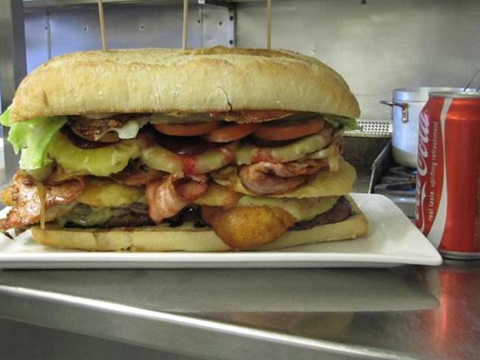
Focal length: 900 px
In this photo, does the bottom bun lie less than 30 cm from the point the shot was taken from? No
Between the sesame-free bread roll at (182, 82) and the bottom bun at (188, 237), what's the distance? Tell me briefly. Looks like 12.0 cm.
What depth does the camera see the coca-cola can at (449, 173) at? Answer in a sentence. The coca-cola can at (449, 173) sits about 67.8 cm away.
